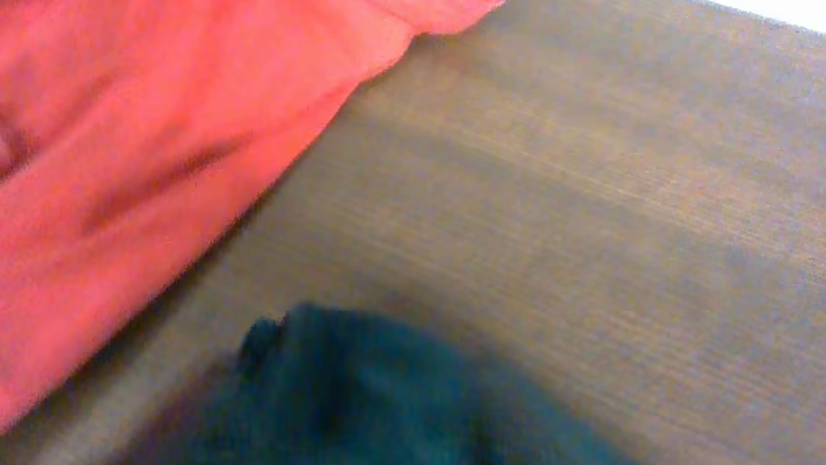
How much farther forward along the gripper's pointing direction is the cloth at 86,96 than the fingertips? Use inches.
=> 5.3
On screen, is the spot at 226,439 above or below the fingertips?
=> Below
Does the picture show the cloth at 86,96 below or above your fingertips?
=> Above
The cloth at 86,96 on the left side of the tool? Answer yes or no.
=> Yes
